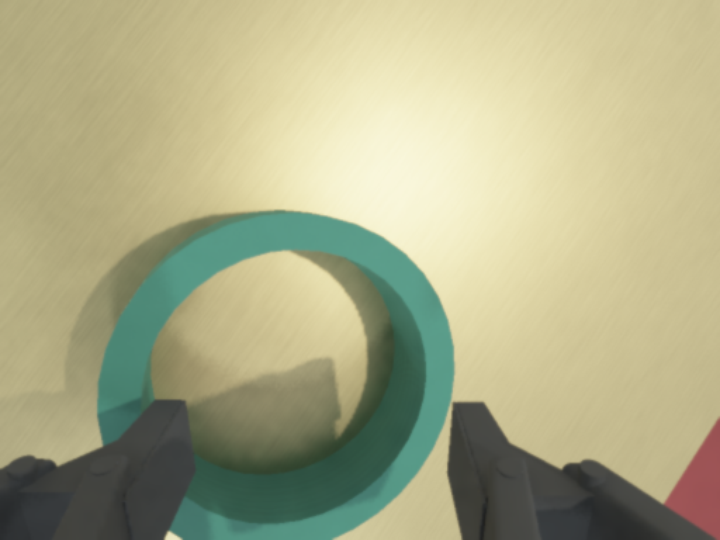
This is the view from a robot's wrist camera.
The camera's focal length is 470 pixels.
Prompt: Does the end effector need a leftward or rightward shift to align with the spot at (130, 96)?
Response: Left

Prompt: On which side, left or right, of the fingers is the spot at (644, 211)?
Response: Right

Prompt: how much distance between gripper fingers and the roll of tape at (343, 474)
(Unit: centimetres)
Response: Roughly 4.1 centimetres

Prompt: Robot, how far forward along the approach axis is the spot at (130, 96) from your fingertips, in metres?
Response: Roughly 0.038 metres

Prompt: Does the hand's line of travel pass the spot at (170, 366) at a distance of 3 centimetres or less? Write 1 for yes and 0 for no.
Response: 0

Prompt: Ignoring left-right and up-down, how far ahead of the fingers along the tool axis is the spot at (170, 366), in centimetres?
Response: Roughly 2.6 centimetres

